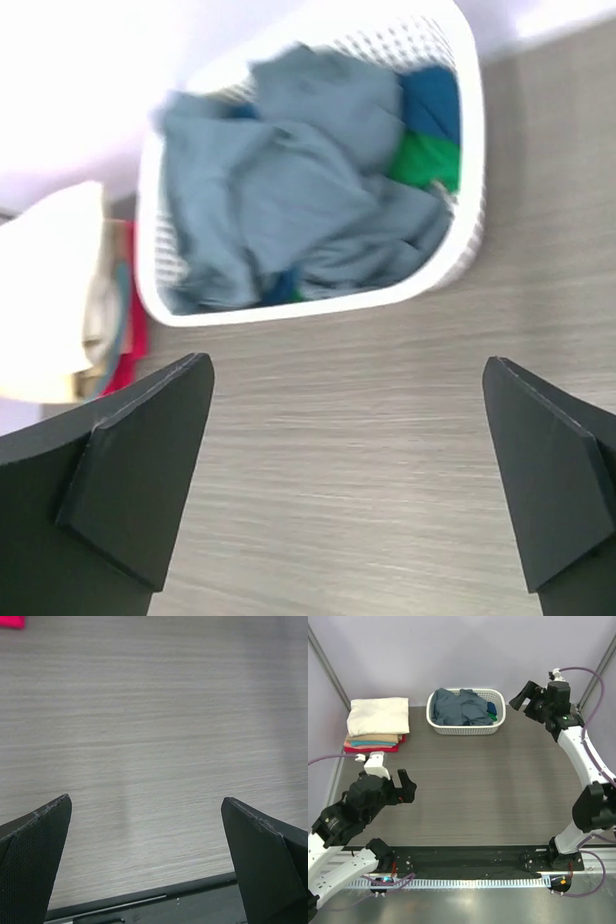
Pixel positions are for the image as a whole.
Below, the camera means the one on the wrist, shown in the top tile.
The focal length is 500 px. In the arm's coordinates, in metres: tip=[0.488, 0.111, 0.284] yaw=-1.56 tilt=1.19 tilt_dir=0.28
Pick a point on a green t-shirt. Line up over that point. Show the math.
Green t-shirt: at (422, 161)
Spot straight below the gripper: (551, 403)
Gap right in the picture ≈ -0.072 m
Gap up in the picture ≈ 0.193 m
Picture right, in the arm's axes = (cos(yaw), sin(yaw)) = (cos(-1.56), sin(-1.56)) = (0.011, -1.000)
Picture up, in the arm's axes = (-sin(yaw), cos(yaw)) = (1.000, 0.011)
Move = gap right * picture right + gap up * picture up = -0.072 * (0.011, -1.000) + 0.193 * (1.000, 0.011) = (0.192, 0.074) m
New position = tip + move = (0.488, 0.111) + (0.192, 0.074) = (0.680, 0.185) m
Distance to move = sqrt(0.192^2 + 0.074^2) = 0.206 m
Lined up to begin with (within 0.02 m)? 0.206 >= 0.02, so no
